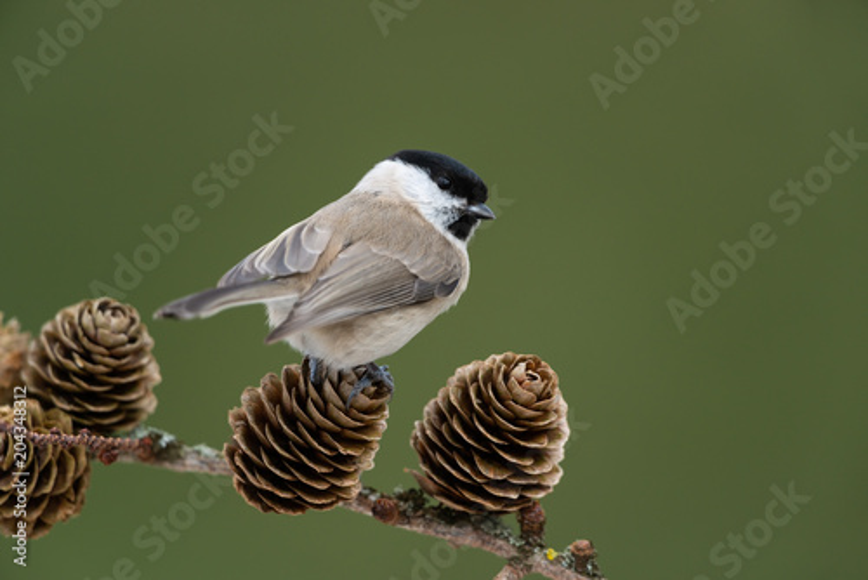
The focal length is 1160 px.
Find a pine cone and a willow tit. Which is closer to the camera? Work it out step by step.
Pine cone: pixel (304, 440), depth ≈ 29.9 cm
Willow tit: pixel (360, 264), depth ≈ 35.5 cm
Depths: 29.9 < 35.5
Answer: pine cone
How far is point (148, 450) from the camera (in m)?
0.317
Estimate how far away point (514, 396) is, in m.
0.300
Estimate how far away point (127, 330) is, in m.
0.321
